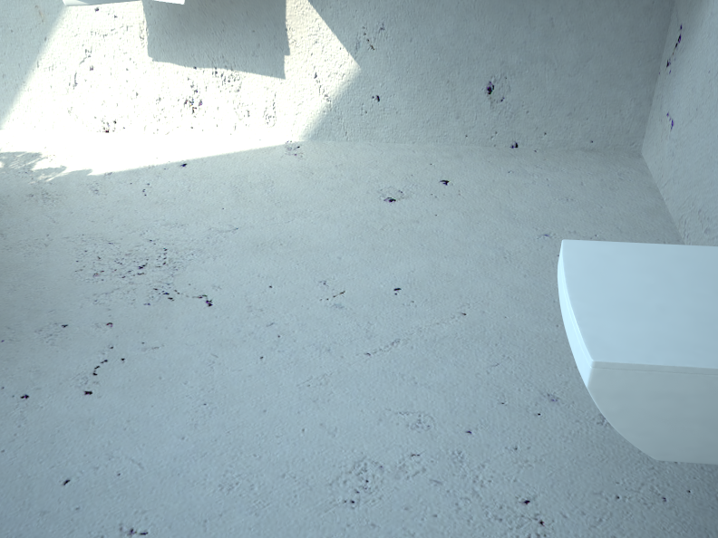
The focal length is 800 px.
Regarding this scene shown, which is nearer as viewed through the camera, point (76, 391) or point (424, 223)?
point (76, 391)

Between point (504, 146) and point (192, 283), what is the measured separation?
1077 mm

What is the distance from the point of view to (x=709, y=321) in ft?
3.58

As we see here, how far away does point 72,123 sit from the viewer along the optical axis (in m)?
2.47

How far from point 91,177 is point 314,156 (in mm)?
638

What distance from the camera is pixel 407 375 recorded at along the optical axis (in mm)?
1586

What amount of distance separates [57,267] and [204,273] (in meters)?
0.35

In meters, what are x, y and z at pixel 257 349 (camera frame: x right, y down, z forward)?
(-0.21, 0.16, 1.64)

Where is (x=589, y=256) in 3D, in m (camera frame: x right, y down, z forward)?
(0.35, -0.02, 1.21)

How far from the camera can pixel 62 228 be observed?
202cm

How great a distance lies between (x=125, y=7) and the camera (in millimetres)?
2248

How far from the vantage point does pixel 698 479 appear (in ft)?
4.53

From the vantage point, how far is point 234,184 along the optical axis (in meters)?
2.21

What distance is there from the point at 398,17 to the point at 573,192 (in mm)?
678

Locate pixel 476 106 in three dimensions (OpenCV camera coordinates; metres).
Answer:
(0.34, -0.47, 2.34)

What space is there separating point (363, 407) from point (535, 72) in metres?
1.22

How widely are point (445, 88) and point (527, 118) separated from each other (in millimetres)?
257

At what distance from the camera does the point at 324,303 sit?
177cm

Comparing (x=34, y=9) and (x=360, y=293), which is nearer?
(x=360, y=293)

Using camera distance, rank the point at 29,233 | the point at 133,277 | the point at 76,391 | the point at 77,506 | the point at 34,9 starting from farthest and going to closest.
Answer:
the point at 34,9
the point at 29,233
the point at 133,277
the point at 76,391
the point at 77,506

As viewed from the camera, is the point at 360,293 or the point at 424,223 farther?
the point at 424,223

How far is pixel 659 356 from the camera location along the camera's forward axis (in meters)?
1.03

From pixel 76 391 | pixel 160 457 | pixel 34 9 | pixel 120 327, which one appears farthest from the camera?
pixel 34 9
